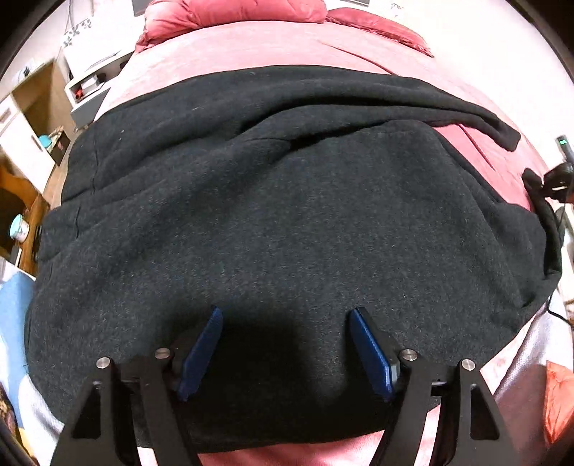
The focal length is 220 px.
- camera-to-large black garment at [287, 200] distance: 14 cm
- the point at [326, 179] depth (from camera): 15 cm
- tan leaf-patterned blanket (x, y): no tan leaf-patterned blanket in this image
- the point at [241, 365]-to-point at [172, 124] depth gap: 4 cm
